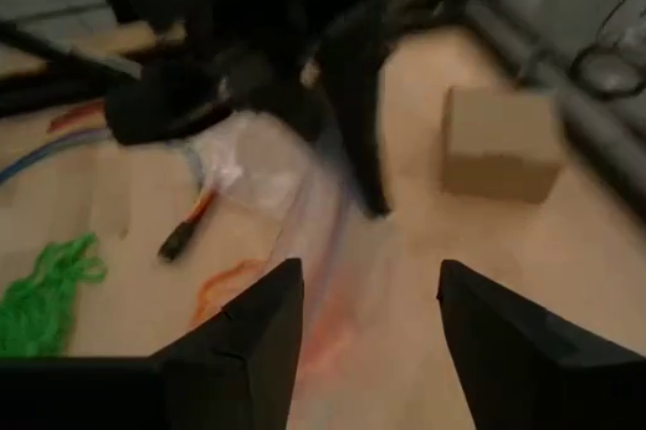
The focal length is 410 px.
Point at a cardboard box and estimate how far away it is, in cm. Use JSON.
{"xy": [502, 124], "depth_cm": 39.2}
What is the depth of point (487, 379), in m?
0.076
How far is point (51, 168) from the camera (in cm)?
46.1
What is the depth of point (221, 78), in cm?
17.9
